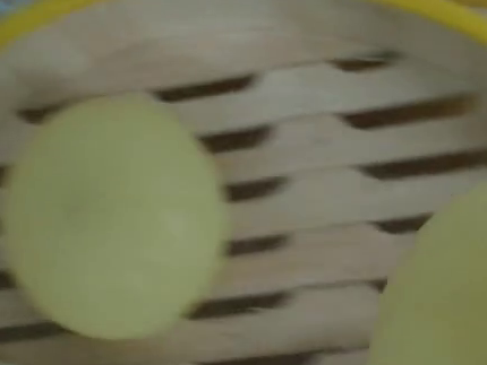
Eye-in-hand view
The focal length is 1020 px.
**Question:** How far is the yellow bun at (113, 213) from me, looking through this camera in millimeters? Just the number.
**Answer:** 228

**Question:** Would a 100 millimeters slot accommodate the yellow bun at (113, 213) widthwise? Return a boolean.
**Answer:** true

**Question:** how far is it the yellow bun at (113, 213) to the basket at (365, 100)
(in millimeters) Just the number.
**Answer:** 81

